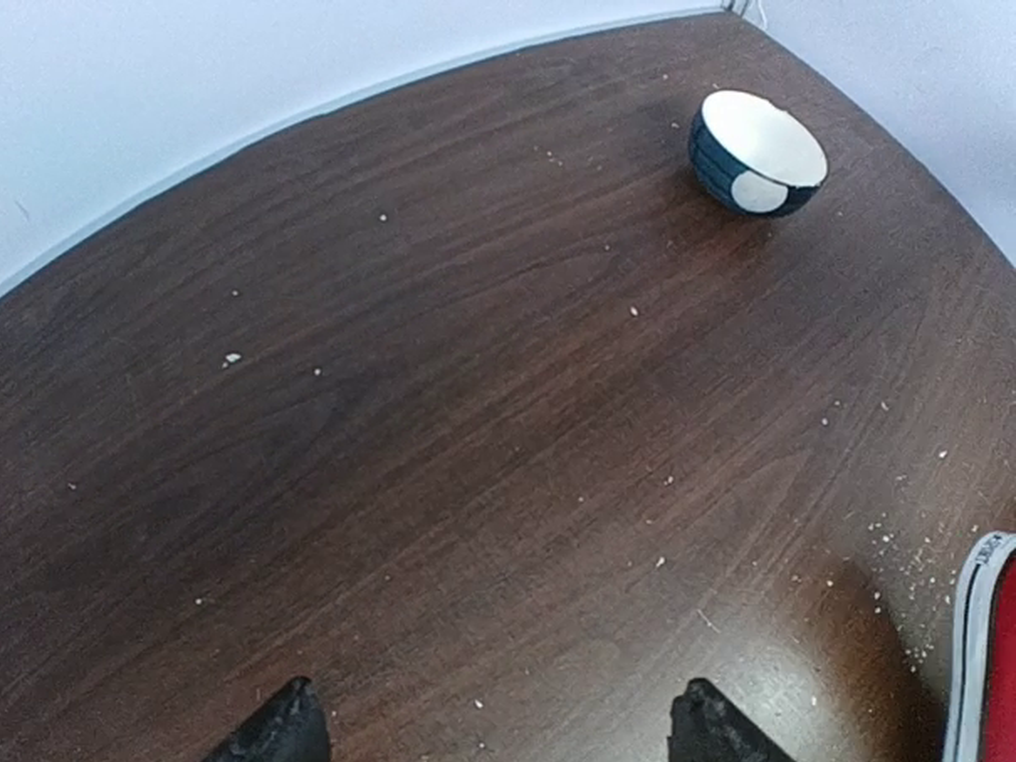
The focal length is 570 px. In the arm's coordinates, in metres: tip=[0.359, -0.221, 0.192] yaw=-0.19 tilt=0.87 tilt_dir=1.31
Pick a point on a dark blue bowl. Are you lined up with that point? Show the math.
Dark blue bowl: at (738, 168)
Where the gripper would land if lowered vertically: (464, 685)
Offset right in the picture ≈ 0.179 m
Offset up in the picture ≈ 0.318 m
Picture right, in the arm's axes = (cos(yaw), sin(yaw)) = (cos(-0.19), sin(-0.19)) = (0.982, -0.189)
Picture up, in the arm's axes = (-sin(yaw), cos(yaw)) = (0.189, 0.982)
Move = offset right × picture right + offset up × picture up = 0.179 × (0.982, -0.189) + 0.318 × (0.189, 0.982) = (0.236, 0.278) m
Goal = tip + move = (0.359, -0.221) + (0.236, 0.278) = (0.595, 0.057) m
Distance to move = √(0.236² + 0.278²) = 0.365 m
Lined up (within 0.02 m)? 0.365 ≥ 0.02, so no
